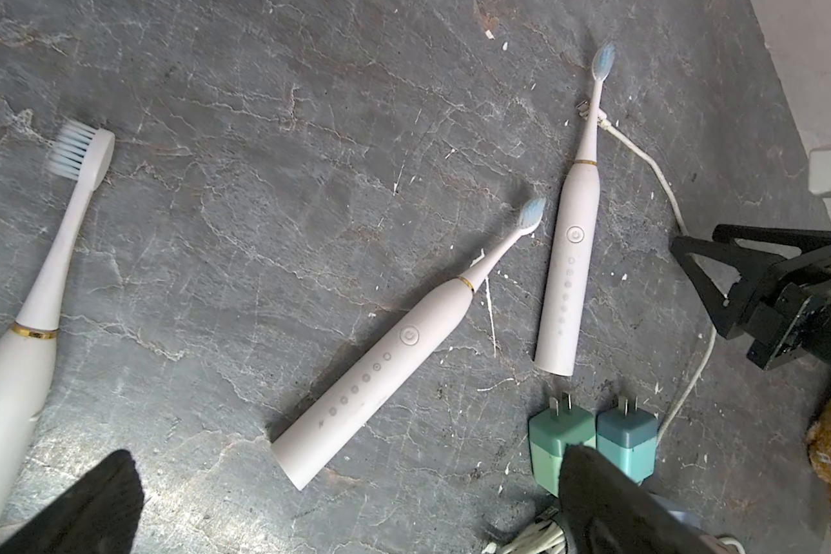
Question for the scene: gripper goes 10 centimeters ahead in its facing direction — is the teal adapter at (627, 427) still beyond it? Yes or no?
yes

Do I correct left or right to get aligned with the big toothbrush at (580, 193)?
right

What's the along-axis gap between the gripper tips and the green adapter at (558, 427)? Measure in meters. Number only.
0.146

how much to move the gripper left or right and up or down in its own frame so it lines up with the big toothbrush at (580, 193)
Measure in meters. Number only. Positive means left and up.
(-0.154, -0.021)

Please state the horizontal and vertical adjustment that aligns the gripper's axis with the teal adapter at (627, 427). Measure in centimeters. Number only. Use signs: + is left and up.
(-20.8, -18.1)

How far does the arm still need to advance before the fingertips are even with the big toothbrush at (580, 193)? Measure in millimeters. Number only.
210

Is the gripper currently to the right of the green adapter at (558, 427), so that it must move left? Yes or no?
no

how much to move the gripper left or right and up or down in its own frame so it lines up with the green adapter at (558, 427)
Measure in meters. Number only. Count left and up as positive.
(-0.141, -0.155)

